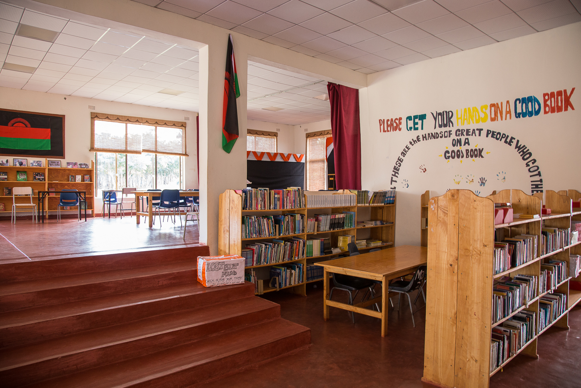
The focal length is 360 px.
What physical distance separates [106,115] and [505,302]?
10.6 m

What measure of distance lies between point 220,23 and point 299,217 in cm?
296

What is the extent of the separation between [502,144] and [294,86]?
4.69 m

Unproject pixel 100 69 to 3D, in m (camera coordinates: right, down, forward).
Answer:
(-3.88, -2.54, 7.42)

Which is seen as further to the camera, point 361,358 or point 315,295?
point 315,295

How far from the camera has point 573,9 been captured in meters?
4.54

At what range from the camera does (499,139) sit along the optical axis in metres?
5.51

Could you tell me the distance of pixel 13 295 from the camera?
10.8 ft

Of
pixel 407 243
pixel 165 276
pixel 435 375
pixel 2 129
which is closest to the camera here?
pixel 435 375

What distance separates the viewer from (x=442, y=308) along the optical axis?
292 cm

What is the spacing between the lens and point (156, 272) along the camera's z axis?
4.20 meters

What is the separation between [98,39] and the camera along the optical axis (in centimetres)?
586

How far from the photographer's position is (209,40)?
4.99 meters

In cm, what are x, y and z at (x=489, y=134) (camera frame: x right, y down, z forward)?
(306, -91, 560)

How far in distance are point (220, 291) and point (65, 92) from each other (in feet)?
27.0

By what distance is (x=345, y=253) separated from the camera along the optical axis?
6.24 metres

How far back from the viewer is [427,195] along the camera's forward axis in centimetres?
623

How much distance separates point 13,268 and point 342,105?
19.6 ft

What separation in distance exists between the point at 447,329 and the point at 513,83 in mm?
4199

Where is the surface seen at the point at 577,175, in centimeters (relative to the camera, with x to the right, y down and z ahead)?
(381, -24, 483)

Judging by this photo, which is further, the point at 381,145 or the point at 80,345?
the point at 381,145

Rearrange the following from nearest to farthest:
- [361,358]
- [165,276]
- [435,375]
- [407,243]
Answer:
[435,375] → [361,358] → [165,276] → [407,243]
